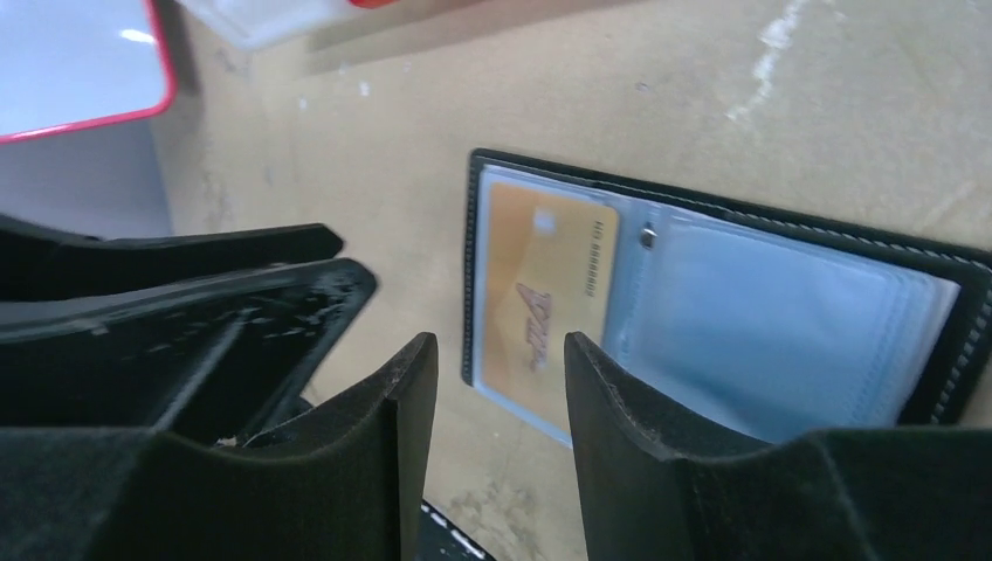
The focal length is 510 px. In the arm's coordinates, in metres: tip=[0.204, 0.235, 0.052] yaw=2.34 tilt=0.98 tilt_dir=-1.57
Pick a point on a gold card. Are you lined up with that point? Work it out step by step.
Gold card: pixel (552, 230)
Going straight down, the gripper lands at: (574, 315)
Gap right in the image ~ -0.010 m
Gap up in the image ~ 0.028 m
Image right, in the arm's axes = (cos(yaw), sin(yaw)) = (cos(2.34), sin(2.34)) = (-0.696, 0.718)
Image up, in the arm's axes = (-sin(yaw), cos(yaw)) = (-0.718, -0.696)
Move = gap right * image right + gap up * image up = -0.010 * (-0.696, 0.718) + 0.028 * (-0.718, -0.696) = (-0.013, -0.027) m
Goal = tip + move = (0.204, 0.235) + (-0.013, -0.027) = (0.191, 0.208) m
Length of the move = sqrt((-0.013)**2 + (-0.027)**2) = 0.030 m
Lined up (within 0.02 m)? 0.030 >= 0.02, so no
